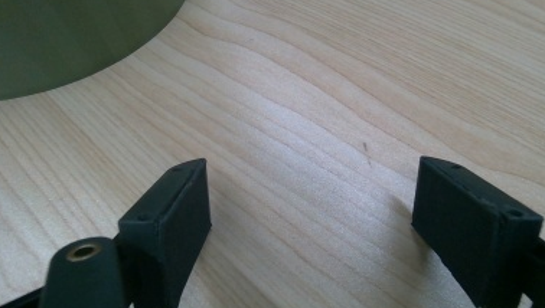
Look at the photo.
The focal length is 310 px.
I need the actual distance from the spot at column 182, row 196 to the spot at column 514, row 38, not the on-screen one. Give it in m. 0.168 metres
Measure how far the spot at column 264, row 9 and the spot at column 413, row 159 are from each other. Give it in m. 0.106 metres
How far off is the spot at column 413, row 159 from whoever took this picture, in m? 0.115 metres
Camera distance of the spot at column 387, row 91, in m? 0.131 metres
What's the camera's distance to the spot at column 514, row 38, in m? 0.145 metres
what is distance of the spot at column 182, row 196 to the camera
Give it in m. 0.071 metres
quick q: the spot at column 270, row 100 under 0.06 metres from the cam? Yes or no? No
